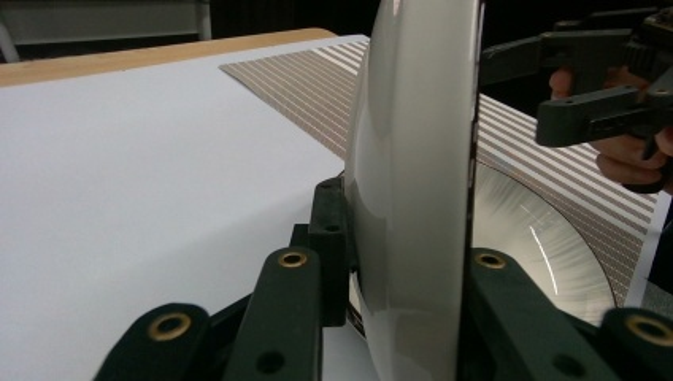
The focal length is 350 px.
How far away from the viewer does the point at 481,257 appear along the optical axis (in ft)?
0.248

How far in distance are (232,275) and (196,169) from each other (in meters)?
0.108

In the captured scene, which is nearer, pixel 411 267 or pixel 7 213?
pixel 411 267

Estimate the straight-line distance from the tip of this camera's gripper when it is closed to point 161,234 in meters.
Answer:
0.169

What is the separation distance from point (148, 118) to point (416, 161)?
0.324 m

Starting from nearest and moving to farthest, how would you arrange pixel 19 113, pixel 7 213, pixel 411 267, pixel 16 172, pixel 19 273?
pixel 411 267, pixel 19 273, pixel 7 213, pixel 16 172, pixel 19 113

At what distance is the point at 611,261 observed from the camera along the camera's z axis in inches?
10.95

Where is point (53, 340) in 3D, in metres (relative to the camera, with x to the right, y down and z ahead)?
(-0.139, 0.073, 0.167)

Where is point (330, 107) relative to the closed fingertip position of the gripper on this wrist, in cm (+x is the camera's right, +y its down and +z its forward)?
(-1.6, -10.2, 27.6)

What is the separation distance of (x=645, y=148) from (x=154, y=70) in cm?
44.1

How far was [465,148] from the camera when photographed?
0.061 m

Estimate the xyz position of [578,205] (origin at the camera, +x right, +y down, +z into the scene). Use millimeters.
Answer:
(232, 14, 328)

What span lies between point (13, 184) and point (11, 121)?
0.086 meters

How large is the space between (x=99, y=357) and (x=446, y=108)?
195 mm

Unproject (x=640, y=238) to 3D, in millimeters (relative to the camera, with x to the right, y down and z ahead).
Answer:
(271, 43, 305)

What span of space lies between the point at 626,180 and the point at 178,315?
279mm

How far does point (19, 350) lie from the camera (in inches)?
6.38

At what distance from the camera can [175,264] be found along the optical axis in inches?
8.30

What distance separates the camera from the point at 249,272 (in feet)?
0.708

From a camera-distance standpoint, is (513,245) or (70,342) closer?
(70,342)

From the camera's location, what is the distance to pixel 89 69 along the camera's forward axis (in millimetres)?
382

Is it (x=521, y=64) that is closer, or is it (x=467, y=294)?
(x=467, y=294)

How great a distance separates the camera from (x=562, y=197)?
33.4 cm

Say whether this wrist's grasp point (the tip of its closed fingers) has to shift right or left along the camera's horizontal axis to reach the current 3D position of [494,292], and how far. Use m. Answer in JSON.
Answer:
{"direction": "right", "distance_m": 0.020}

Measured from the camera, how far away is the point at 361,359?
18.7 centimetres

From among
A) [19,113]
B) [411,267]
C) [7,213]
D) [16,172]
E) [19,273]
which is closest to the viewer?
[411,267]

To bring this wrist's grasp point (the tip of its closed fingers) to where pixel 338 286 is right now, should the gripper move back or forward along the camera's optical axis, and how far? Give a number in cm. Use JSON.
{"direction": "back", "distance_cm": 3.4}
